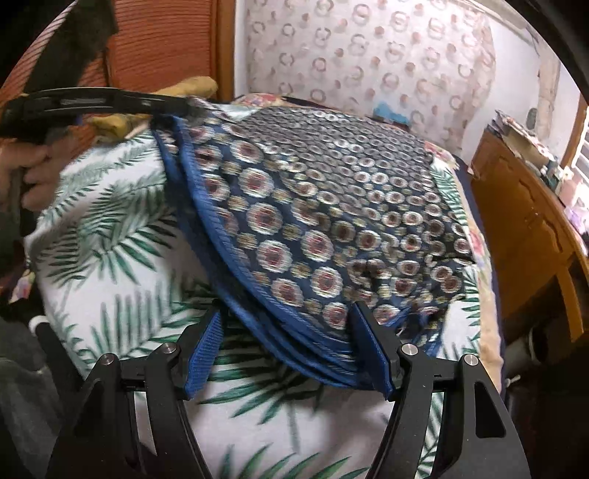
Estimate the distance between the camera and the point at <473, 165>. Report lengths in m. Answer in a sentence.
Relative to the camera, the point at <473, 165> sits at a depth of 1.43m.
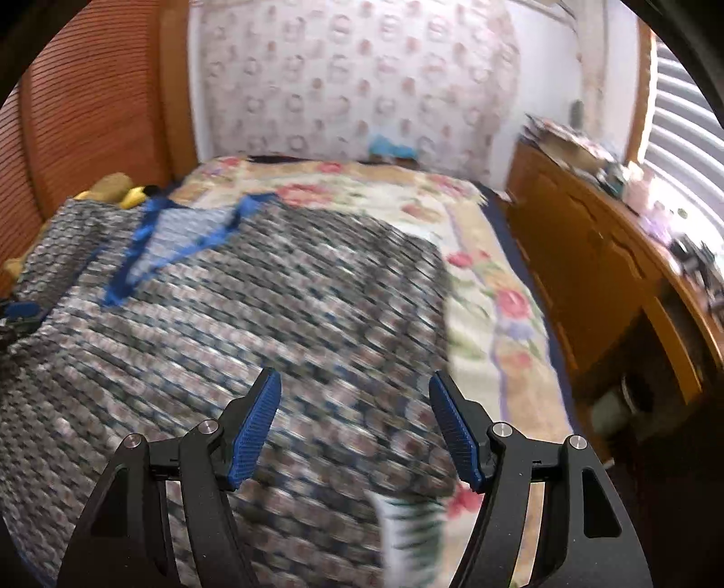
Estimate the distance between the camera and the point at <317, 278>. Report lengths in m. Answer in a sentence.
Relative to the camera, the point at <317, 278> sits at a depth of 0.22m.
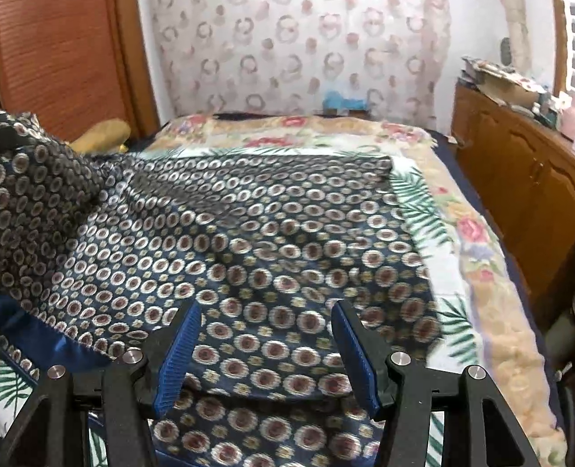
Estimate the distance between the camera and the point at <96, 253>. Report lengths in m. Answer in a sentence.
Relative to the camera, the point at <96, 253> sits at a depth of 0.22m.
